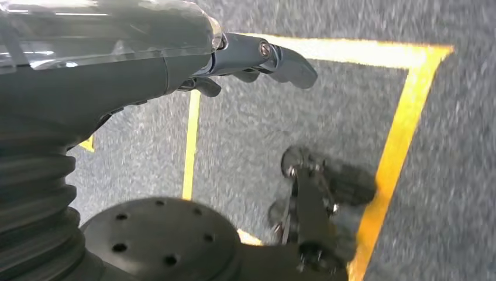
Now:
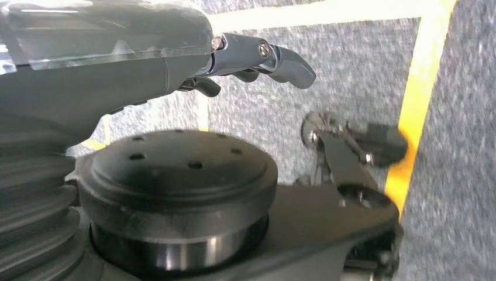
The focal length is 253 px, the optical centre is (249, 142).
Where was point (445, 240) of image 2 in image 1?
[411, 278]
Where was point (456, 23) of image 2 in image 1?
[439, 81]
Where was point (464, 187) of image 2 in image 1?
[432, 230]
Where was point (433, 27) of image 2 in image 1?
[418, 80]
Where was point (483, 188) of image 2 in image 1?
[448, 234]
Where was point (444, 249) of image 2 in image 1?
out of view
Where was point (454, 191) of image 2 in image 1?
[422, 233]
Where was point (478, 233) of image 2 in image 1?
[440, 273]
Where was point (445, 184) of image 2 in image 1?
[416, 226]
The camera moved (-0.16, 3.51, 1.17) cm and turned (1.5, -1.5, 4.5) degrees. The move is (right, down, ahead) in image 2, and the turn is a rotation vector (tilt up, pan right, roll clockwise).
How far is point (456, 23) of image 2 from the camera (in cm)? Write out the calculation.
Same point in image 1: (439, 81)
Lens distortion: small
With the camera's turn undone = (439, 81) rotated by (-1.5, 1.5, -4.5) degrees = (443, 72)
Disparity in y = 72 - 23 = 49 px
Pixels from centre = 72 - 142 = -70 px
Depth = (focal length * move down - pixels from centre * move ahead) / disparity = (253 * 3.51 - (-70) * 1.17) / 49 = (888.03 - (-81.9)) / 49 = 969.93 / 49 = 19.8 cm
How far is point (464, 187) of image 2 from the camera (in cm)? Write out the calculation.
Same point in image 1: (432, 230)
Lens distortion: small
With the camera's turn undone = (432, 230) rotated by (-1.5, 1.5, -4.5) degrees = (451, 224)
Disparity in y = 224 - 187 = 37 px
Pixels from centre = 224 - 142 = 82 px
Depth = (focal length * move down - pixels from centre * move ahead) / disparity = (253 * 3.51 - 82 * 1.17) / 37 = (888.03 - 95.94) / 37 = 792.09 / 37 = 21.4 cm
